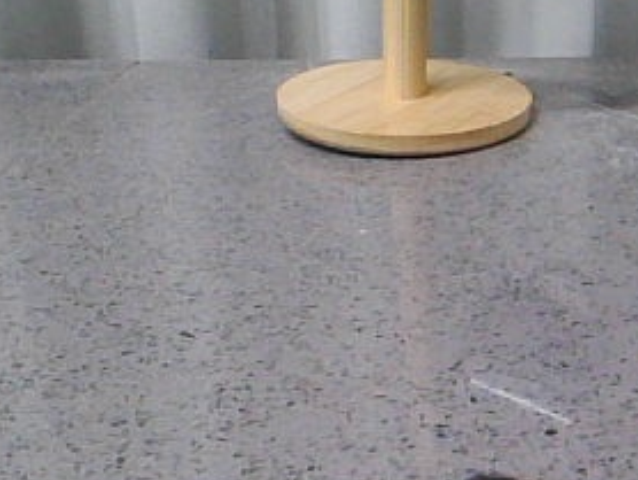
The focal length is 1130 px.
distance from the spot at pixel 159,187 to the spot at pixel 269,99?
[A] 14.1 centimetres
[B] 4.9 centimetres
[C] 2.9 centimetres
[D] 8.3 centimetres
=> A
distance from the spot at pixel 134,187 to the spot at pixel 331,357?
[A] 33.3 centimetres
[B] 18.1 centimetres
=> B
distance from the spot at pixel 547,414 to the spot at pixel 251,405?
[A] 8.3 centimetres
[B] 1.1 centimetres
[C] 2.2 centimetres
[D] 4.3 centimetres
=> A
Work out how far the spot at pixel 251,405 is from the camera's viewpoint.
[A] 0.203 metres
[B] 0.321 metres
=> B
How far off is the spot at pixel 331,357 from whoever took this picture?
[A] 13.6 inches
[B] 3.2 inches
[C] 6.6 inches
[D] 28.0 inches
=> A
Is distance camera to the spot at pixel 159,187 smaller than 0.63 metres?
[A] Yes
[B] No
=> A
